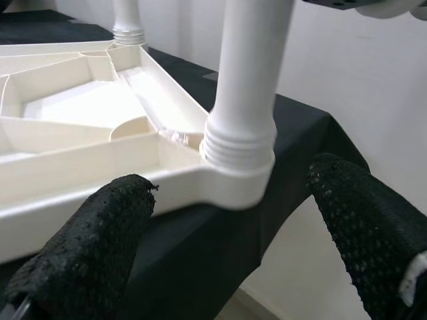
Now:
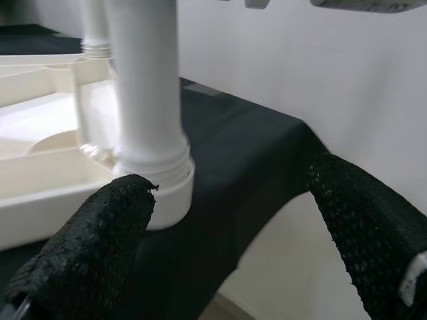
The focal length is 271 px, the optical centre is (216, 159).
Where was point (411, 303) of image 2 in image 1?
on the gripper
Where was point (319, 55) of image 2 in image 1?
[347, 46]
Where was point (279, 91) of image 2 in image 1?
[303, 82]
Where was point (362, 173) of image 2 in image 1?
on the gripper
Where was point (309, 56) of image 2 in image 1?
[337, 47]
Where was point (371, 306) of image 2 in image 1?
on the gripper
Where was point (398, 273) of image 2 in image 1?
on the gripper
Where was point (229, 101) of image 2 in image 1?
hidden
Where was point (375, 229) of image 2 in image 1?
on the gripper
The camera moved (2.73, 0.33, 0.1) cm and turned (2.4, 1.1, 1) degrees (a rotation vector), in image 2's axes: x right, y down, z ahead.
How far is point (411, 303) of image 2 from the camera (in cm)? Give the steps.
In image 1: it moves with the camera, so can't triangulate
Depth ~ 5.6 cm
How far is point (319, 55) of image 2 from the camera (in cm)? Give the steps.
In image 1: (347, 46)
Lens distortion: small
Without the rotation = (347, 46) rotated by (-2.4, -1.1, -1) degrees = (337, 58)
Parallax in x = 337 - 319 = 18 px
Pixels from centre = 337 - 216 = 121 px
Depth = (focal length * move right - pixels from centre * move ahead) / parallax = (271 * 2.73 - 121 * 0.1) / 18 = (739.83 - 12.1) / 18 = 727.73 / 18 = 40.4 cm
